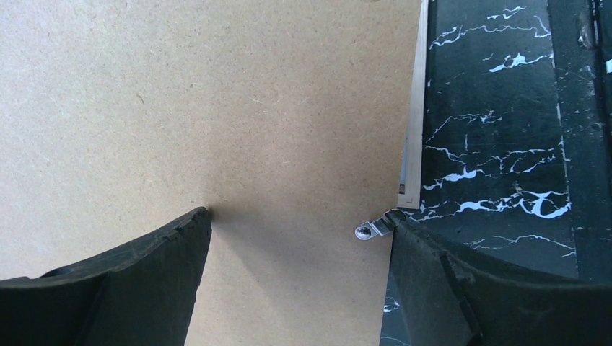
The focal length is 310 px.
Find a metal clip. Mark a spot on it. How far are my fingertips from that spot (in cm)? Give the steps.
Where the fingertips would meet: pixel (295, 213), depth ~ 14.9 cm
Metal clip: pixel (379, 227), depth ~ 13.2 cm
Forward = object depth - fingertip depth = 13.2 - 14.9 = -1.7 cm
Right of the fingertips ~ 3.6 cm
Down from the fingertips ~ 0.4 cm
Distance = sqrt(forward**2 + right**2 + down**2) = sqrt((-1.7)**2 + 3.6**2 + 0.4**2) = 4.0 cm
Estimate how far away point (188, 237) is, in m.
0.12
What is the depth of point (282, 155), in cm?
13.4
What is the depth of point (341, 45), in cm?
11.4
